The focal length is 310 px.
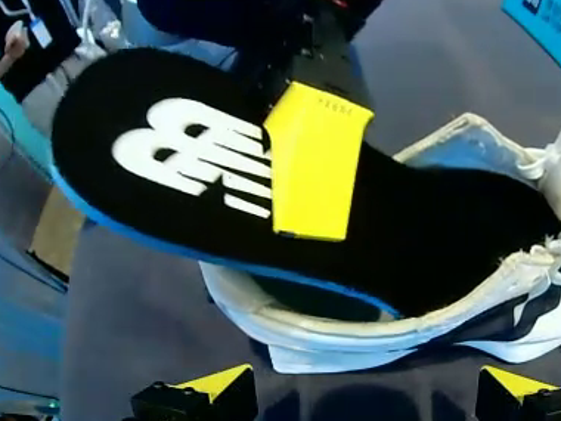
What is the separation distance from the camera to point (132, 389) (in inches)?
7.88

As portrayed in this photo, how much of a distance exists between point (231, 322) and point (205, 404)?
13.7 cm

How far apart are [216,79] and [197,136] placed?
0.02 m

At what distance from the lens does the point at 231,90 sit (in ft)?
0.29

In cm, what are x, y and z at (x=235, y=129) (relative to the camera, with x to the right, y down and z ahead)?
(-1.3, -2.2, 8.2)

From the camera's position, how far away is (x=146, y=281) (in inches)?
9.71

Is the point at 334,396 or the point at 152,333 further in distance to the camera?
the point at 152,333

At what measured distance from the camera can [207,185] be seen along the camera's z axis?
0.240 feet

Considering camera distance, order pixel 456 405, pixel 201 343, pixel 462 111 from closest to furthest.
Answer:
pixel 456 405 → pixel 201 343 → pixel 462 111

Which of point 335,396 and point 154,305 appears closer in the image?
point 335,396

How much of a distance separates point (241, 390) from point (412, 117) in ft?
0.89

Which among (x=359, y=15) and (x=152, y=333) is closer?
(x=359, y=15)

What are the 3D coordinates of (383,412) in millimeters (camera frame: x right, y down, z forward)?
(56, 121, 151)

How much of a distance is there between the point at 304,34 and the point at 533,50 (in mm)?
471

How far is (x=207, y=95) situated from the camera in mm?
82

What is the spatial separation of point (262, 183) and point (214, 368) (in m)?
0.17

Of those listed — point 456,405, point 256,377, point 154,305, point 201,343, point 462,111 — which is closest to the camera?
point 456,405

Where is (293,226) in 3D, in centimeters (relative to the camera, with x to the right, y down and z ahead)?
(0.3, 0.4, 7.9)

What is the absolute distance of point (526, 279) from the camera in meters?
0.08

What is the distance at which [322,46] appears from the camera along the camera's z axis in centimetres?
9.1

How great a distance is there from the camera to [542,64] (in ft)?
0.97

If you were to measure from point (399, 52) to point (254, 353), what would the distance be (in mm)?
373

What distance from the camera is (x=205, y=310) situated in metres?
0.22
